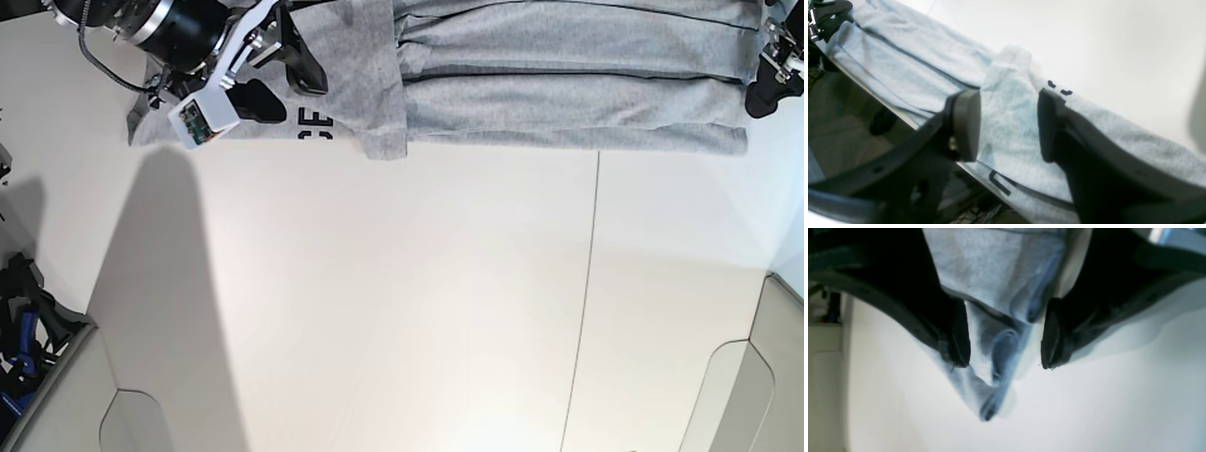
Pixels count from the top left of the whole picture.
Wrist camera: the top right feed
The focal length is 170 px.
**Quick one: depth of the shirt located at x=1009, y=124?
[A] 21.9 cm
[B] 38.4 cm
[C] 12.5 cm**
A

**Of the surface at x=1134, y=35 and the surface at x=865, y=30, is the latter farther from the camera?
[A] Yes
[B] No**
A

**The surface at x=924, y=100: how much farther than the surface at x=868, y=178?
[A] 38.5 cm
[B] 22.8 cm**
B

